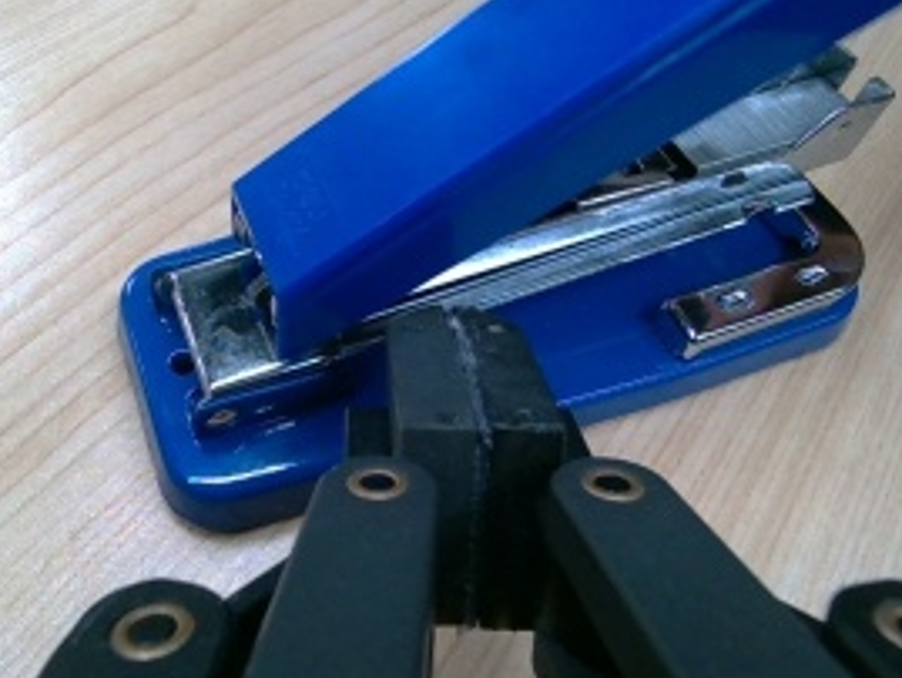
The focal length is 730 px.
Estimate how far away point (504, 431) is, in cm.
6.4
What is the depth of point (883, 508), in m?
0.119
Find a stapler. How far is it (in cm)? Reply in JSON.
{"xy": [551, 182], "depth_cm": 9.1}
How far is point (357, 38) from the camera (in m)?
0.184
